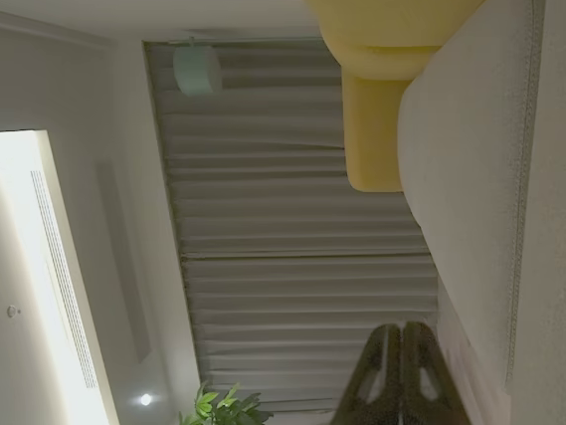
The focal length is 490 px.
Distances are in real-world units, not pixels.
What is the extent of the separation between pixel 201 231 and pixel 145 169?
553mm

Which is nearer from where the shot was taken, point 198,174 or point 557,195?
point 557,195

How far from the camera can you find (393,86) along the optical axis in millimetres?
2693

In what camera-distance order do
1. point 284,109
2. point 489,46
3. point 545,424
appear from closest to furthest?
point 545,424 → point 489,46 → point 284,109

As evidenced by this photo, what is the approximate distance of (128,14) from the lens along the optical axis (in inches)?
109.09

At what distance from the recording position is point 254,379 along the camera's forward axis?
4032 mm

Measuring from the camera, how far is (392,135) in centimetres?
275.6

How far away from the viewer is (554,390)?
0.897ft

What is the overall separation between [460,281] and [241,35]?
290.4 cm

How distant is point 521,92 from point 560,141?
0.265 metres

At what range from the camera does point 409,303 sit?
376.4 centimetres

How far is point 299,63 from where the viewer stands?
3608 millimetres

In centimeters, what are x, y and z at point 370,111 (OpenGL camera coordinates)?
(47.8, 54.3, -276.0)

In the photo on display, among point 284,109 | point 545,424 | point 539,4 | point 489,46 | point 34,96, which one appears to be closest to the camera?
point 545,424

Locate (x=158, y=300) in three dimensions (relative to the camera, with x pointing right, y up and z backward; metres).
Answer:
(-0.920, -0.672, -3.943)

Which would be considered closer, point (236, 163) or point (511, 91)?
point (511, 91)

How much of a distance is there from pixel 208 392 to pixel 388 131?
8.453 feet

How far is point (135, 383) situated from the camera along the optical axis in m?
3.809

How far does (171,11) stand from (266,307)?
211.9cm

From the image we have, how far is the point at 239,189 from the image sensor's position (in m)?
3.808

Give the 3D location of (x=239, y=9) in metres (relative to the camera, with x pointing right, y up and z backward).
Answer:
(-0.182, 0.937, -2.594)

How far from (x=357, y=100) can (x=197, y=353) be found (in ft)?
7.972

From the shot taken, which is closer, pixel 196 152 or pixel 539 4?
pixel 539 4
